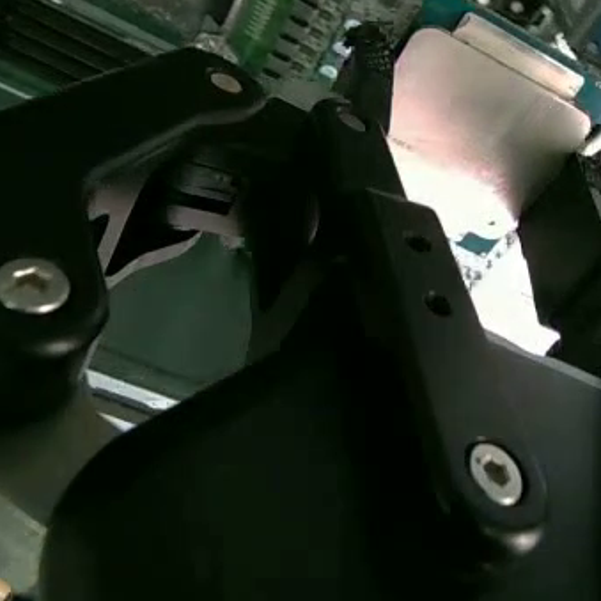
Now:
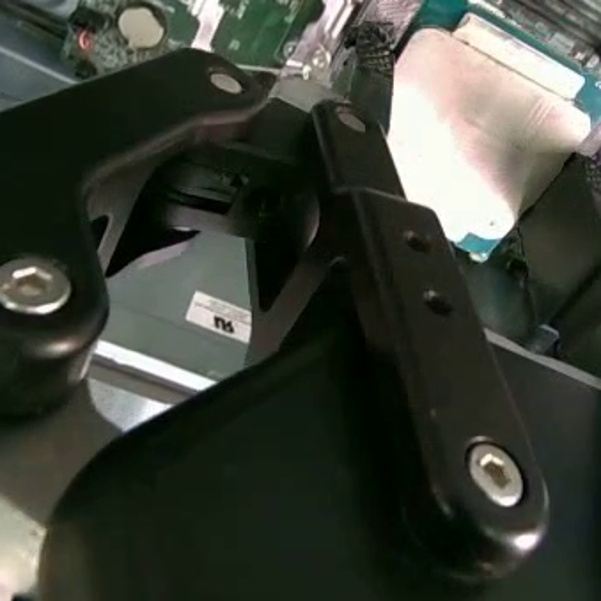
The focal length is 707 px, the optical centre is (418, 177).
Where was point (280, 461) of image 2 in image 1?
on the gripper
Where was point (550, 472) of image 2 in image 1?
on the gripper
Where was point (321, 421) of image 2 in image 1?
on the gripper
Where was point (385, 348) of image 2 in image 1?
on the gripper
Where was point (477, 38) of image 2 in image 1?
moved
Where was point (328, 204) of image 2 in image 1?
on the gripper
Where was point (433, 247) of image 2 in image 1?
on the gripper
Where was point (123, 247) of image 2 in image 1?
on the gripper
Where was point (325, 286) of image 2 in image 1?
on the gripper
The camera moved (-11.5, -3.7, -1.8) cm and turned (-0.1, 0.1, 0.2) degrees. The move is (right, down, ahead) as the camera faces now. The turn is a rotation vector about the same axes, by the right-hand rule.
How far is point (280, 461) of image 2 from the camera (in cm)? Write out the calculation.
In image 1: it moves with the camera, so can't triangulate
Estimated depth ≈ 6.2 cm
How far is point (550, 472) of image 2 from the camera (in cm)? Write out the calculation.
In image 1: it moves with the camera, so can't triangulate
Estimated depth ≈ 7.3 cm
